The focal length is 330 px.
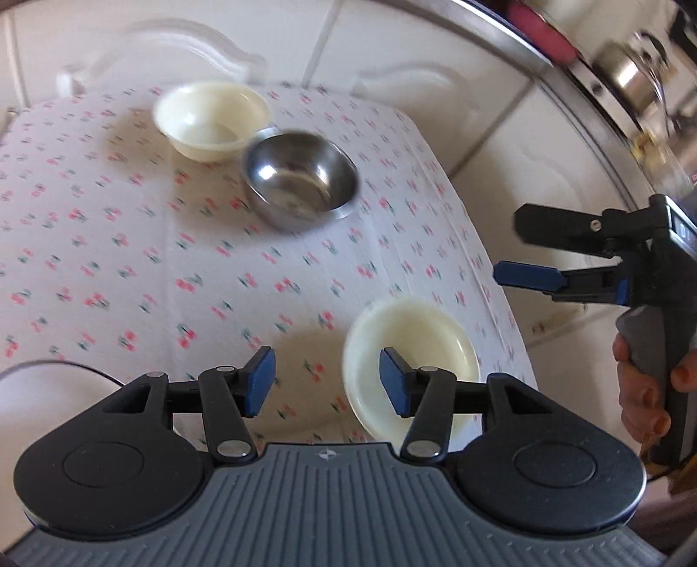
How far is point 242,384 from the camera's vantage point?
91 mm

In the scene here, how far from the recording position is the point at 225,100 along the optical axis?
0.917 feet

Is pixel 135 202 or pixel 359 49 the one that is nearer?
pixel 135 202

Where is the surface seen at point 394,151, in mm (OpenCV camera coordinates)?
(67, -159, 363)

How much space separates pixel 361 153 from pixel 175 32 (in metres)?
0.23

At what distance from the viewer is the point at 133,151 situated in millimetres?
226

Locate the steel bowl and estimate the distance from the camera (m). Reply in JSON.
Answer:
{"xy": [301, 179], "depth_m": 0.282}

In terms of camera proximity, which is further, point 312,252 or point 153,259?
point 312,252

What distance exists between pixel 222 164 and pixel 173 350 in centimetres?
16.4

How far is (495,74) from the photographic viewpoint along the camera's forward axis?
0.33 metres

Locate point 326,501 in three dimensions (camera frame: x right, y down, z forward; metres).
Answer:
(-0.002, 0.039, 0.048)

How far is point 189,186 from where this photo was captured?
0.771 ft

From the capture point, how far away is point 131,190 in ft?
0.69

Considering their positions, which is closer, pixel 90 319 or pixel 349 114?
pixel 90 319

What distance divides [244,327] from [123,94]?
0.26 metres

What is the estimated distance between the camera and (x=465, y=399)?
0.281 ft

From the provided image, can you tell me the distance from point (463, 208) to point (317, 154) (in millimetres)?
192

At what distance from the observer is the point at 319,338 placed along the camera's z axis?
222 mm
